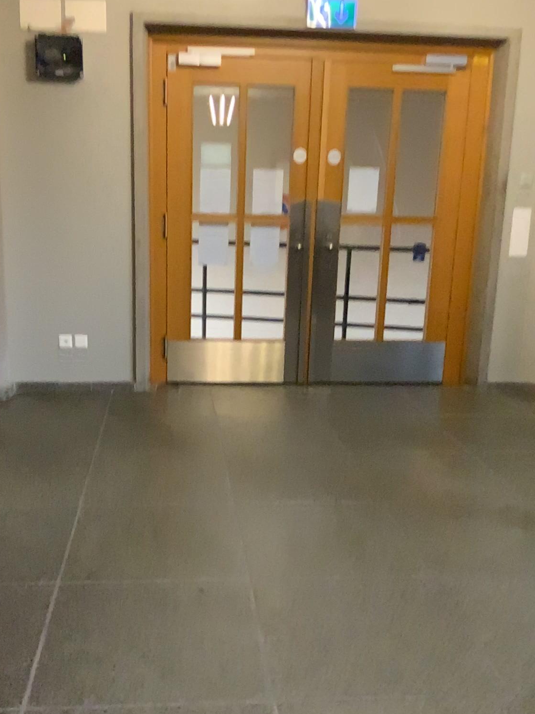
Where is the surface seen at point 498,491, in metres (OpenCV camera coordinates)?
(1.12, 0.65, 3.71)

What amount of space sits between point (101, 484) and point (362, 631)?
155cm

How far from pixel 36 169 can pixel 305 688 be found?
12.3 ft

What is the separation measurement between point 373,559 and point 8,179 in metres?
3.32

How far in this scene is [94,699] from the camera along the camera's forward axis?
208 cm

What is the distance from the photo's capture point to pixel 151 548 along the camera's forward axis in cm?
295

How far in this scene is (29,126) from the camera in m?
4.74

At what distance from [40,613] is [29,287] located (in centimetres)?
284

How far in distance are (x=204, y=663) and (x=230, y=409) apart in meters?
2.69

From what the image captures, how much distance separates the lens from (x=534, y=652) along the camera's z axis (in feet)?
7.94

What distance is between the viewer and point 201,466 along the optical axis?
12.5 feet

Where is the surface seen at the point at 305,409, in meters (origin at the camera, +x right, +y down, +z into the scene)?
(0.25, 0.34, 4.96)

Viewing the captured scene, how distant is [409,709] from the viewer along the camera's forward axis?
212cm

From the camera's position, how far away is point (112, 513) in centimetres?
324

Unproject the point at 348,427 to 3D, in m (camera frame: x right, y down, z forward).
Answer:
(0.49, 0.42, 4.60)

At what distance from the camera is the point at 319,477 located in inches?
148

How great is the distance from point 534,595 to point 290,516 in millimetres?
1026

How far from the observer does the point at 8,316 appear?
191 inches
